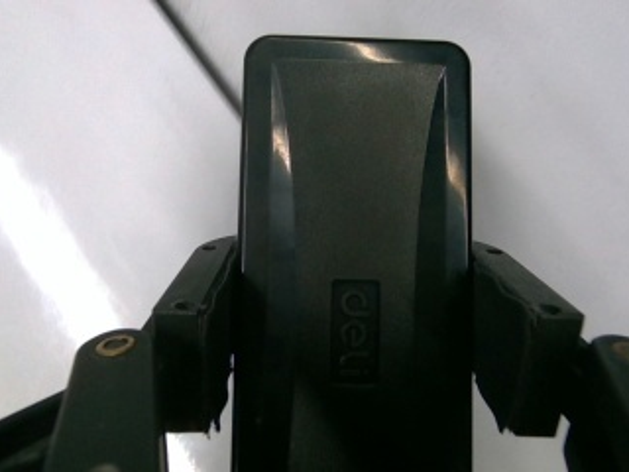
nearer the camera? the surface at 584,360 or the surface at 16,177 Answer: The surface at 584,360.
So how far is the surface at 584,360 from the surface at 614,134? Answer in millimeters. Answer: Approx. 117 mm.
Say the depth of the surface at 120,319. Answer in millimeters. Answer: Approx. 124 mm.
Straight-line distance, the surface at 331,400 to the surface at 120,319? Answer in millimeters. Answer: Approx. 77 mm.
Measure how much further back the surface at 610,266 is relative to the surface at 331,400. Answer in millimeters. Answer: Approx. 65 mm.
